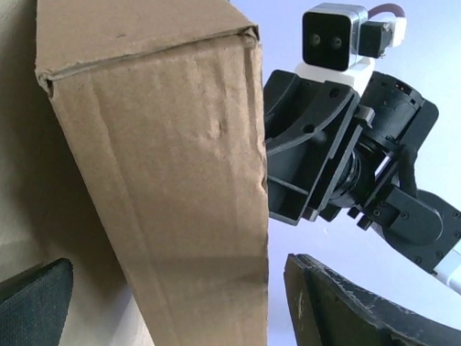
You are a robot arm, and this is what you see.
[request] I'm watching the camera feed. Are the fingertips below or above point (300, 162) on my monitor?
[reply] below
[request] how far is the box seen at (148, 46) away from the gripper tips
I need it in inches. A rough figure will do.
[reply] 3
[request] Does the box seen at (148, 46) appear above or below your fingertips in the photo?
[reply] above
